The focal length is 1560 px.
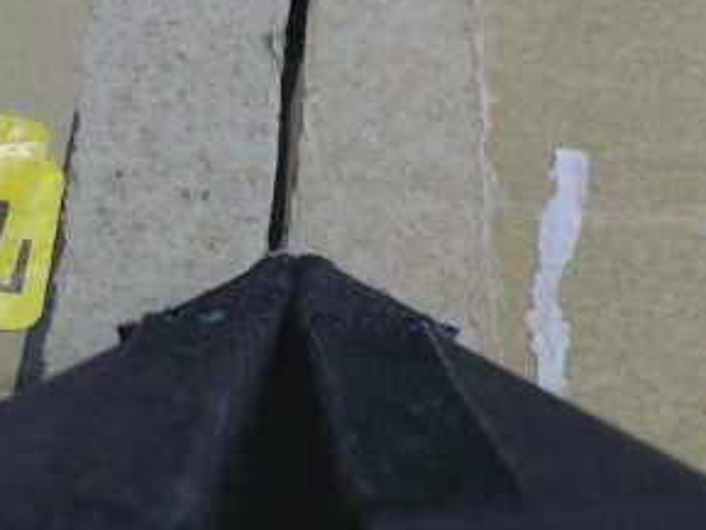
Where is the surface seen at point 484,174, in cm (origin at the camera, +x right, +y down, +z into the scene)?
(1.7, -1.2, 19.9)

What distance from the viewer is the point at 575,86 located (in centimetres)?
21.1

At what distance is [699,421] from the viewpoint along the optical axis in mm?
185

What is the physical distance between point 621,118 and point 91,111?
7.0 centimetres

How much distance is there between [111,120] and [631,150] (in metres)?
0.07

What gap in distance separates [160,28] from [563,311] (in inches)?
2.59

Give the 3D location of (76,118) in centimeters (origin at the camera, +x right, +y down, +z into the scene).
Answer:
(-3.5, -1.9, 19.6)

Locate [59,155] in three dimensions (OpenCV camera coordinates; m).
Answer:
(-0.036, -0.014, 0.191)

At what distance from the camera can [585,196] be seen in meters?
0.20

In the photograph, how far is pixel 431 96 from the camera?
206 millimetres

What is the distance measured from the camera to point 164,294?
0.614ft

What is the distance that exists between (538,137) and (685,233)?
23 mm

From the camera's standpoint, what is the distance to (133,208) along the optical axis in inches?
7.45

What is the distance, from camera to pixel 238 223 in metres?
0.19

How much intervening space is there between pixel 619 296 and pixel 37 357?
70mm

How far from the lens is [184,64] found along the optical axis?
203 millimetres

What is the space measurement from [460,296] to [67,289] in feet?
0.16

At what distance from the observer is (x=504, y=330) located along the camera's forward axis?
190mm
